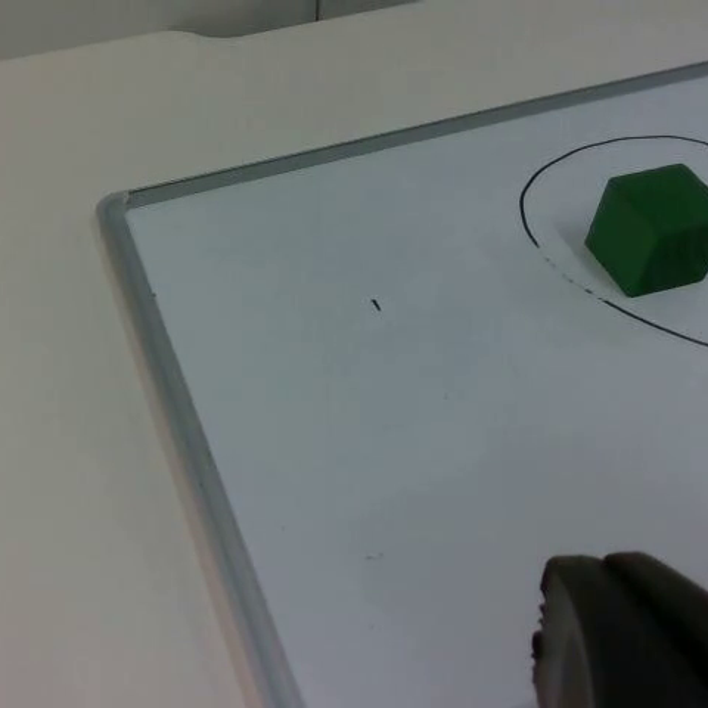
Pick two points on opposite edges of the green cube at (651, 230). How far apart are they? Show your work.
Real size ≈ 6.7 cm
Opposite edges: (640, 173), (664, 290)
Size in the image = √((664 - 640)² + (290 - 173)²) = 119 px
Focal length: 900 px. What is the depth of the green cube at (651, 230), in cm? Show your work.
Depth = focal length · real size / size in the image = 900 · 6.7 / 119 = 50.7 cm
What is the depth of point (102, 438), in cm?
46.6
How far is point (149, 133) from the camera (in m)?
0.644
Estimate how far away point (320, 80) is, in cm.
68.4
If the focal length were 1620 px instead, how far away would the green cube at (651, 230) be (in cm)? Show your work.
Depth = focal length · real size / size in the image = 1620 · 6.7 / 119 = 91.2 cm
